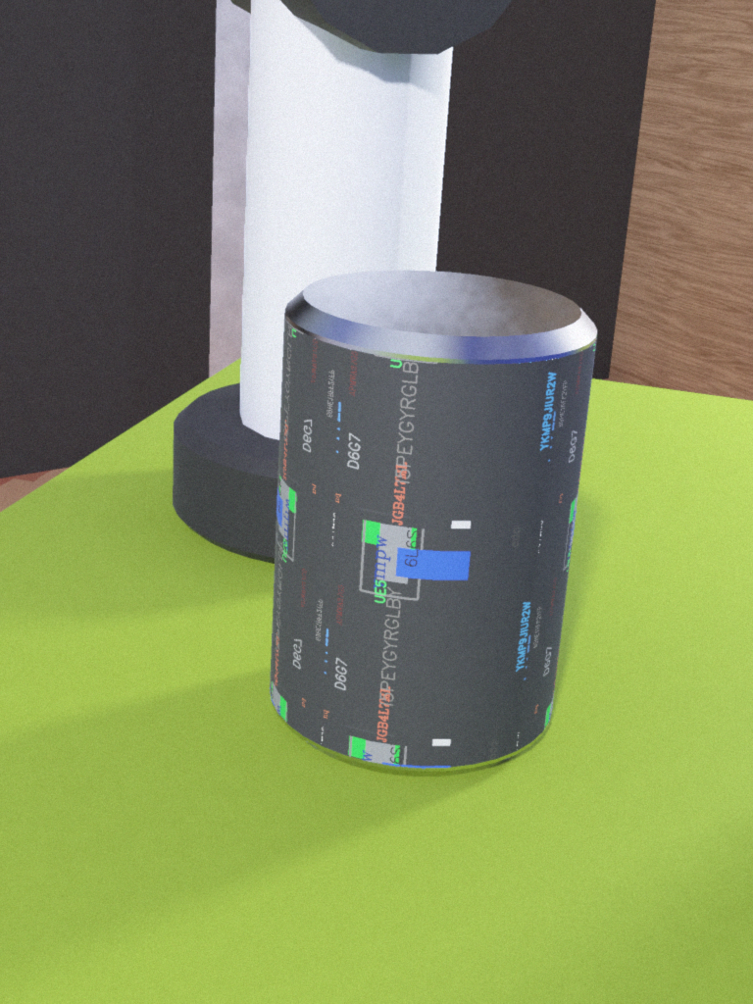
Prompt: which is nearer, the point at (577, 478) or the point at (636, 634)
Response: Going with the point at (577, 478).

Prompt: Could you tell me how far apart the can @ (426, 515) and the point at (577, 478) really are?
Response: Roughly 44 mm.

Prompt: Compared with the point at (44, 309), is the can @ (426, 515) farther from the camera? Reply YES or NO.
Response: NO.

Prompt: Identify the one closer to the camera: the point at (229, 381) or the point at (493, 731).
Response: The point at (493, 731), it seems.

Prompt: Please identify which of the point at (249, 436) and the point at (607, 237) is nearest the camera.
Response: That would be the point at (249, 436).

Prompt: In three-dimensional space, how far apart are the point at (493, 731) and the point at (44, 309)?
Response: Best guess: 2869 mm.

